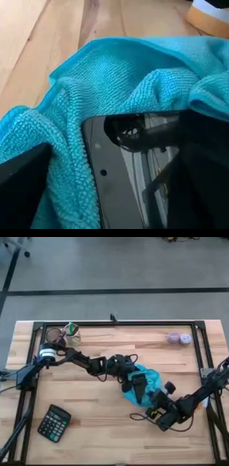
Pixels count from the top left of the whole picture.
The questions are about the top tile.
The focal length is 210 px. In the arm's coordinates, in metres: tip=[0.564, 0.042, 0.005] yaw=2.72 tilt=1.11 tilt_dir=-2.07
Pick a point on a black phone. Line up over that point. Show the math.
Black phone: pixel (131, 166)
Where the gripper would land: (118, 152)
Gap right in the picture ≈ 0.005 m
Gap up in the picture ≈ -0.010 m
Picture right, in the arm's axes = (cos(yaw), sin(yaw)) = (cos(2.72), sin(2.72)) = (-0.912, 0.409)
Picture up, in the arm's axes = (-sin(yaw), cos(yaw)) = (-0.409, -0.912)
Move = gap right × picture right + gap up × picture up = 0.005 × (-0.912, 0.409) + (-0.010) × (-0.409, -0.912) = (0.000, 0.011) m
Target = tip + move = (0.564, 0.042) + (0.000, 0.011) = (0.564, 0.053) m
Length of the move = √(0.000² + 0.011²) = 0.011 m
Lined up to begin with (within 0.02 m)? 0.011 < 0.02, so yes
